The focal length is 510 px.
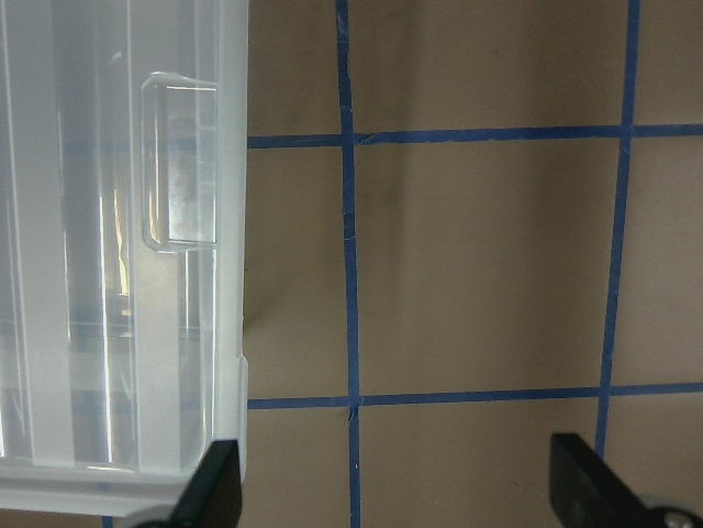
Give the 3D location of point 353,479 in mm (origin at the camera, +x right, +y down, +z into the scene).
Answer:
(-5, 213, 495)

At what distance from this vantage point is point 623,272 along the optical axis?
1.504 feet

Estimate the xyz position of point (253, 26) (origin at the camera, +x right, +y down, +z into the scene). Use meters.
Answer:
(-0.084, -0.188, 0.408)

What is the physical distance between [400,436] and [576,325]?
195 mm

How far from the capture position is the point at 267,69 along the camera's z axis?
415mm

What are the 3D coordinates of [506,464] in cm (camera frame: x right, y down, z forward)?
(14.5, 20.0, 49.6)

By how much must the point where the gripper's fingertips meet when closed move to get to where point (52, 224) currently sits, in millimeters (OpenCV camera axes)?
(-203, -82, 158)

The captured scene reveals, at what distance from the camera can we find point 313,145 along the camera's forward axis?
42.9cm

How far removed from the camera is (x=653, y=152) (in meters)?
0.44

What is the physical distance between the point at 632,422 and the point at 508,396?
4.98 inches

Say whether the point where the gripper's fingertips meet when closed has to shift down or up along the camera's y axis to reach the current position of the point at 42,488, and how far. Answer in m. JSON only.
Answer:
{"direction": "down", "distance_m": 0.075}

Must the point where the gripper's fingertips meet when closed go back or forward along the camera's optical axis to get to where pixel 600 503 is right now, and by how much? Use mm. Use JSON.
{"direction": "back", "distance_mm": 44}

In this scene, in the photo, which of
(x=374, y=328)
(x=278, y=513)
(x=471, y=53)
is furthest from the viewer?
(x=278, y=513)

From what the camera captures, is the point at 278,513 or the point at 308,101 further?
the point at 278,513

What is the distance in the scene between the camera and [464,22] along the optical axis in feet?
1.35

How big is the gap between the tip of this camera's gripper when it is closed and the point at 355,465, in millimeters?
361

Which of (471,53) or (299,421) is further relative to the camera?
(299,421)

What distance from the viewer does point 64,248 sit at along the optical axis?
0.32m

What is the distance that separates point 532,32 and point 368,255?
22.8cm

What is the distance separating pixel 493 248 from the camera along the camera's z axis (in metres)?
0.45

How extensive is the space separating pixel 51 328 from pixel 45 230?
6.3 cm

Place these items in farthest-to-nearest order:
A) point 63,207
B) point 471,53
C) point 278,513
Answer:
1. point 278,513
2. point 471,53
3. point 63,207

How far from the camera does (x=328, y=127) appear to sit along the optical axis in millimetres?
426

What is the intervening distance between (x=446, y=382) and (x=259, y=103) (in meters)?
0.30

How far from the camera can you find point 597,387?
48.1 cm

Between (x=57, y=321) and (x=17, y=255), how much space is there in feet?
0.16
